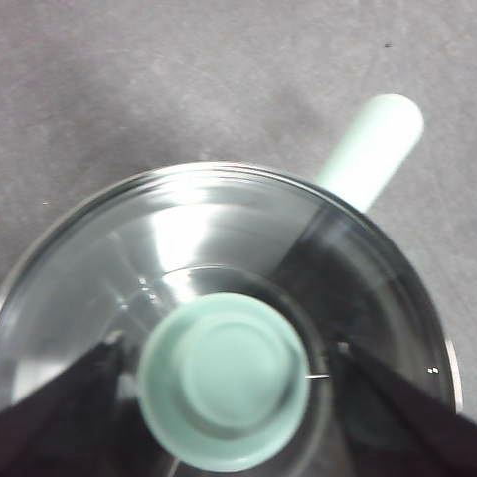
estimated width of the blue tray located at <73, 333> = Not in the image
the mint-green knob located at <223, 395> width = 0.047 m
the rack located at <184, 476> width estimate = Not in this picture
